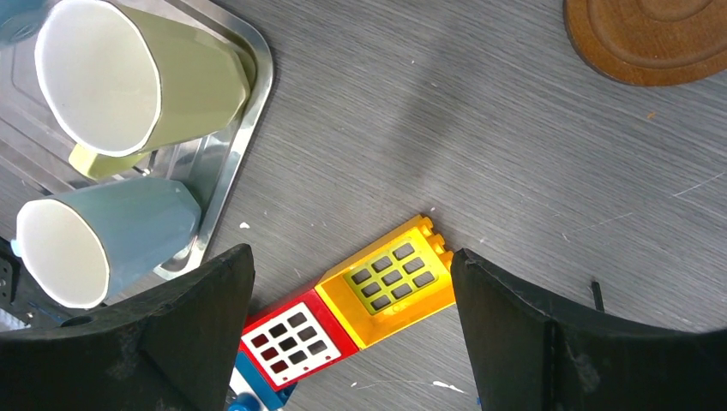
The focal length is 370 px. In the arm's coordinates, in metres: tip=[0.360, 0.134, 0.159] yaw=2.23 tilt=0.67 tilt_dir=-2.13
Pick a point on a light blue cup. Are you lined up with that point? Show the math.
Light blue cup: at (93, 235)
Going straight down, the gripper lands at: (405, 188)
Error right in the image ~ -0.186 m
Error up in the image ~ -0.020 m
Image right, in the arm's axes = (cos(yaw), sin(yaw)) = (cos(2.23), sin(2.23)) = (-0.612, 0.790)
Image up, in the arm's axes = (-sin(yaw), cos(yaw)) = (-0.790, -0.612)
Move = error right * image right + error up * image up = -0.186 * (-0.612, 0.790) + (-0.020) * (-0.790, -0.612) = (0.130, -0.135) m
Goal = tip + move = (0.360, 0.134) + (0.130, -0.135) = (0.490, -0.001) m
Distance to move = sqrt(0.130**2 + (-0.135)**2) = 0.187 m
Lined up (within 0.02 m)? 0.187 >= 0.02, so no
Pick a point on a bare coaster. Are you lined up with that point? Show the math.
Bare coaster: at (651, 34)
Going straight down, the gripper lands at: (405, 188)
Error right in the image ~ 0.141 m
Error up in the image ~ 0.099 m
Image right, in the arm's axes = (cos(yaw), sin(yaw)) = (cos(2.23), sin(2.23)) = (-0.612, 0.790)
Image up, in the arm's axes = (-sin(yaw), cos(yaw)) = (-0.790, -0.612)
Move = error right * image right + error up * image up = 0.141 * (-0.612, 0.790) + 0.099 * (-0.790, -0.612) = (-0.165, 0.051) m
Goal = tip + move = (0.360, 0.134) + (-0.165, 0.051) = (0.195, 0.185) m
Distance to move = sqrt((-0.165)**2 + 0.051**2) = 0.173 m
Lined up (within 0.02 m)? 0.173 >= 0.02, so no
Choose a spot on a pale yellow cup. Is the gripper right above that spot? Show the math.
Pale yellow cup: at (129, 82)
Going straight down, the gripper lands at: (405, 188)
Error right in the image ~ -0.172 m
Error up in the image ~ 0.077 m
Image right, in the arm's axes = (cos(yaw), sin(yaw)) = (cos(2.23), sin(2.23)) = (-0.612, 0.790)
Image up, in the arm's axes = (-sin(yaw), cos(yaw)) = (-0.790, -0.612)
Move = error right * image right + error up * image up = -0.172 * (-0.612, 0.790) + 0.077 * (-0.790, -0.612) = (0.044, -0.183) m
Goal = tip + move = (0.360, 0.134) + (0.044, -0.183) = (0.404, -0.049) m
Distance to move = sqrt(0.044**2 + (-0.183)**2) = 0.188 m
Lined up (within 0.02 m)? 0.188 >= 0.02, so no
